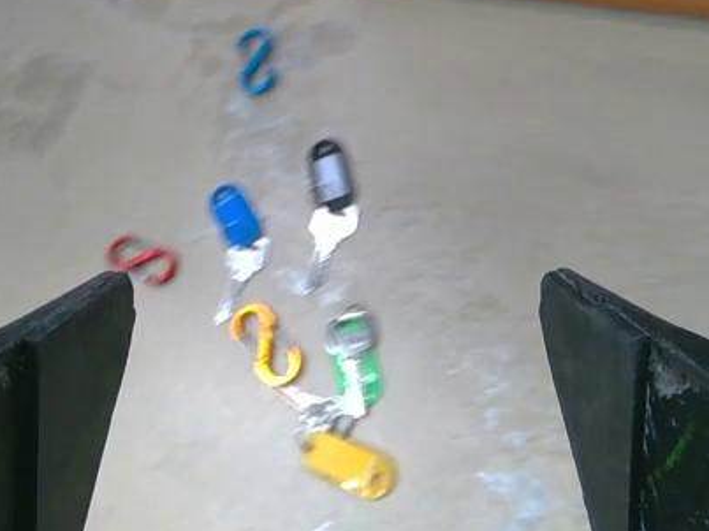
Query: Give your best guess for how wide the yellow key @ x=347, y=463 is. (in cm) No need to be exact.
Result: Approximately 2 cm.
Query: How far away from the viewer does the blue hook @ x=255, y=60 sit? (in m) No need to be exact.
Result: Approximately 0.46 m.
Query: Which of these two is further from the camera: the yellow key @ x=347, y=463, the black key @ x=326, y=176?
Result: The black key sits farther back.
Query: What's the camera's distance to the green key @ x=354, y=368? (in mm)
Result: That's 361 mm.
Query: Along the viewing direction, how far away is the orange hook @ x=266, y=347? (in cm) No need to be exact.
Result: Close to 38 cm.
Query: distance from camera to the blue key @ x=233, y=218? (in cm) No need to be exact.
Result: Close to 42 cm.
